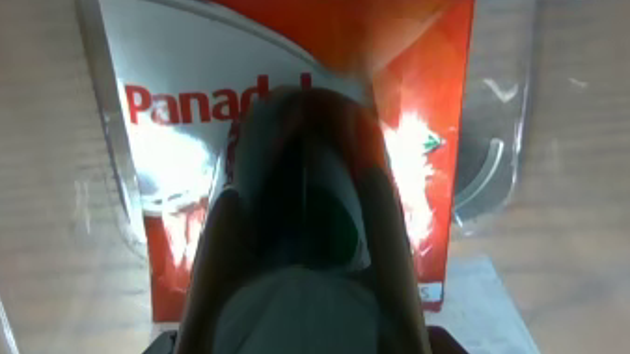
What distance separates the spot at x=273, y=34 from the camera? 11.3 cm
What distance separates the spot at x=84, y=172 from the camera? 16.4 cm
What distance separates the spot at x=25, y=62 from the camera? 14.9 cm
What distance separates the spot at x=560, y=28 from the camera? 15.9 cm
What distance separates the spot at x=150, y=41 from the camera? 11.0 cm
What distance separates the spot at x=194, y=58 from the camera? 11.3 cm
